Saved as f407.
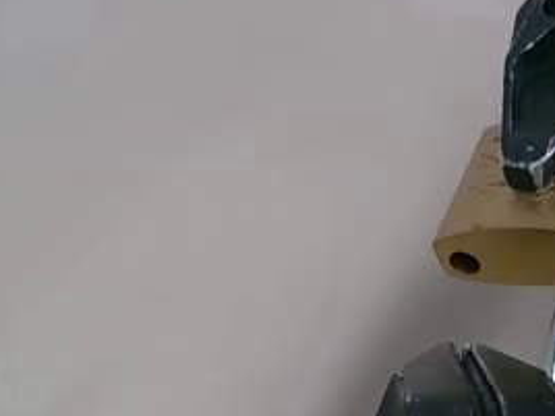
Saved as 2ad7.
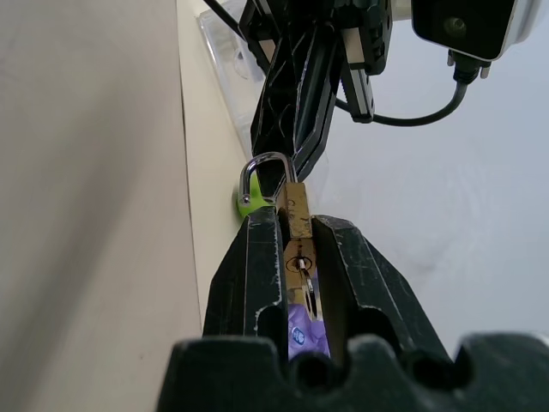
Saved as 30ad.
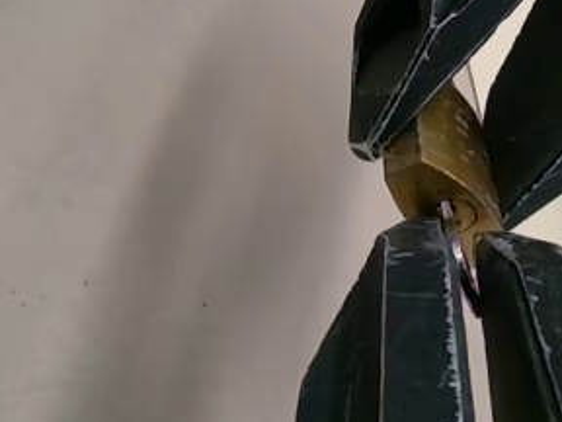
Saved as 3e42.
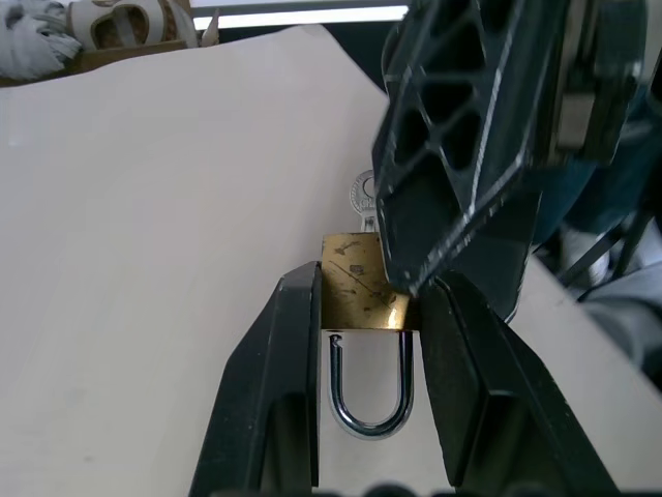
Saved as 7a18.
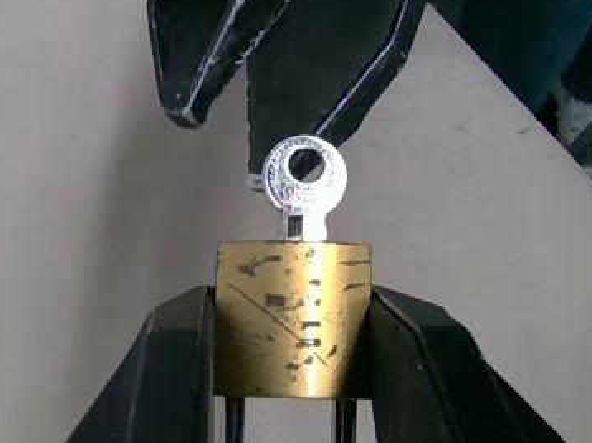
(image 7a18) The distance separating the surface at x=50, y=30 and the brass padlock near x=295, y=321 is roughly 0.218 m.
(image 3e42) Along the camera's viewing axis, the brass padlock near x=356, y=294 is 0.085 m out.
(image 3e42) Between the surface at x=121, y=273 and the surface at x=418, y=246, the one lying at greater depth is the surface at x=121, y=273.
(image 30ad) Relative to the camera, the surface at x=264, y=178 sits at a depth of 0.233 m.
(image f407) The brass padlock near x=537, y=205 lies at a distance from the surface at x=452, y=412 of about 0.033 m.
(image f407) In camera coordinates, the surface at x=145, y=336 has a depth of 0.295 m.
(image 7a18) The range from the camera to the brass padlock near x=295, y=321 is 0.092 m.
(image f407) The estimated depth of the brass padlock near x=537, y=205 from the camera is 0.096 m.
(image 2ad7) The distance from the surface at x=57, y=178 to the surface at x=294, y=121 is 0.163 m.
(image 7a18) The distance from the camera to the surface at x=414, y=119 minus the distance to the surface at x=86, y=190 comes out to 0.036 m.
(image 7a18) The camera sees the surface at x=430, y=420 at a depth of 0.072 m.
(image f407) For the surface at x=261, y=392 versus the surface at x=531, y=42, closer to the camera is the surface at x=531, y=42.
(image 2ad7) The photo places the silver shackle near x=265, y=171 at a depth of 0.127 m.
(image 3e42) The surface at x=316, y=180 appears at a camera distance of 0.330 m.
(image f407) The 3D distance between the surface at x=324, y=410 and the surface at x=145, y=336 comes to 0.071 m.
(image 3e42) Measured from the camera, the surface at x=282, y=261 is 0.281 m away.
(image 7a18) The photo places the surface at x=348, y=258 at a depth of 0.096 m.
